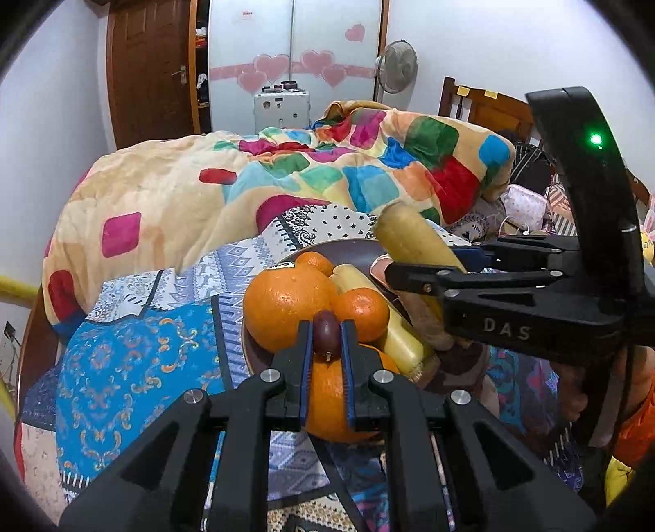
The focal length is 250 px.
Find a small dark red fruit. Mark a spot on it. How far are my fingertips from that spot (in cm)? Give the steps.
Where the fingertips would meet: at (327, 329), depth ≈ 13.1 cm
Small dark red fruit: at (326, 334), depth ≈ 11.2 cm
Forward = object depth − fingertip depth = 11.2 − 13.1 = -1.9 cm
Right of the fingertips ≈ -0.1 cm
Down from the fingertips ≈ -0.2 cm
Distance = √(forward² + right² + down²) = √((-1.9)² + (-0.1)² + (-0.2)²) = 1.9 cm
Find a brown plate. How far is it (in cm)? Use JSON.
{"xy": [343, 248], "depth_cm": 25.7}
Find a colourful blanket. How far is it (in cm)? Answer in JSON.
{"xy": [286, 176], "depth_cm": 50.8}
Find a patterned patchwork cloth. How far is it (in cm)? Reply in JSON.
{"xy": [135, 356], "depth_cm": 15.9}
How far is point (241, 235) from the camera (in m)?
0.357
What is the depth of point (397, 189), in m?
0.509
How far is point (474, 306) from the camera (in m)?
0.084
